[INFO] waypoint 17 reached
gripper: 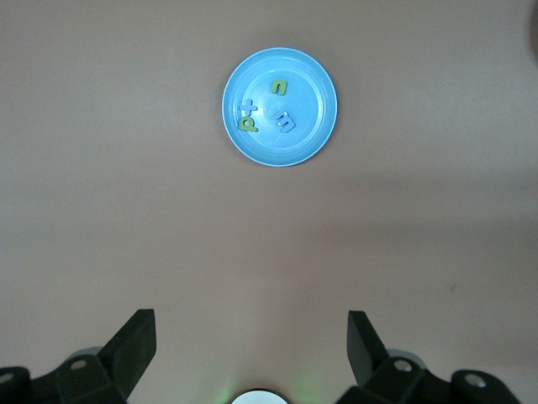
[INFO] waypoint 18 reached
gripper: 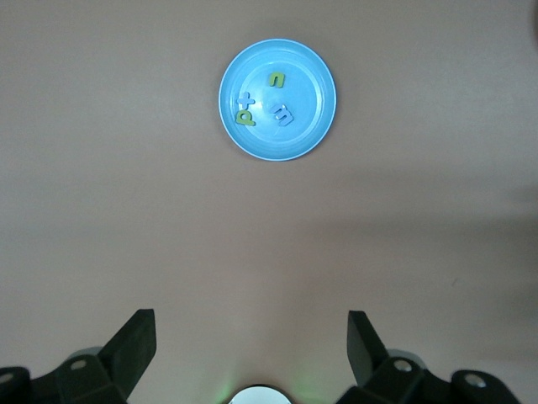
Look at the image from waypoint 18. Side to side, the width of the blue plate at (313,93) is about 8 inches.
